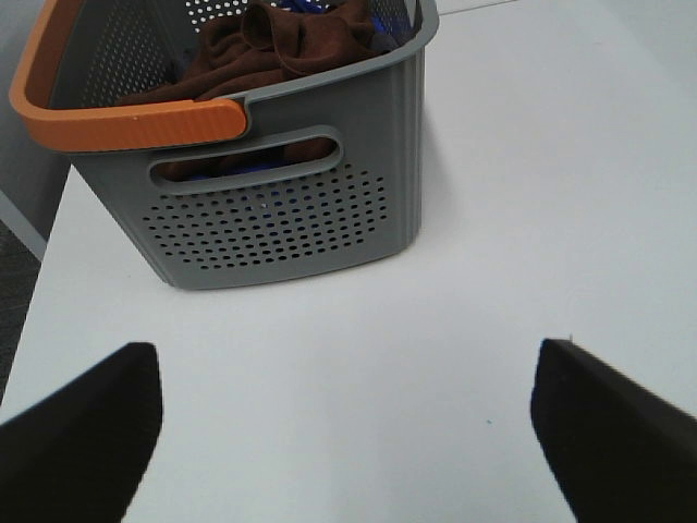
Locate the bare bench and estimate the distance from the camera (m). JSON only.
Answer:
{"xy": [512, 197], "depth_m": 0.480}

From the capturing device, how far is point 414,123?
349 mm

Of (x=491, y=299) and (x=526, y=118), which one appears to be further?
(x=526, y=118)

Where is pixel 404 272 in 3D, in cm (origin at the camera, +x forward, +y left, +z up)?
(44.2, -4.8, -2.9)

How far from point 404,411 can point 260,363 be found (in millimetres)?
113

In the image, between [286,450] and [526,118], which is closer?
[286,450]

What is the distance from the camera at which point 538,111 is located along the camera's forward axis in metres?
0.550

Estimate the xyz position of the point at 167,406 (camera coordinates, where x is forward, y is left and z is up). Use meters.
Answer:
(0.393, 0.130, -0.123)

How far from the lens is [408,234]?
0.436 m

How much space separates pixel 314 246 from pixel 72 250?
0.250 meters

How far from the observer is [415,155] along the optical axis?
1.229 ft

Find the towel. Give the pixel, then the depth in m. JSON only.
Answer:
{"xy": [290, 49], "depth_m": 0.439}

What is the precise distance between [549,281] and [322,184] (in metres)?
0.196

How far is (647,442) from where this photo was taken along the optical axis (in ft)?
0.266

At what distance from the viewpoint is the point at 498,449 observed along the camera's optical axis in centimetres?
34.6

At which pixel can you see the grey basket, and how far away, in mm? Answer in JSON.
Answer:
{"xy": [283, 224], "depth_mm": 386}

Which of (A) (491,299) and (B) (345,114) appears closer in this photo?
(B) (345,114)

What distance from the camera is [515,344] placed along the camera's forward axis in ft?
1.279

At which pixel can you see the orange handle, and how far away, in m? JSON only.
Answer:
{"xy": [121, 114], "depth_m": 0.296}

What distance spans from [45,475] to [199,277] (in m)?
0.362

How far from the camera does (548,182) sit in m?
0.486
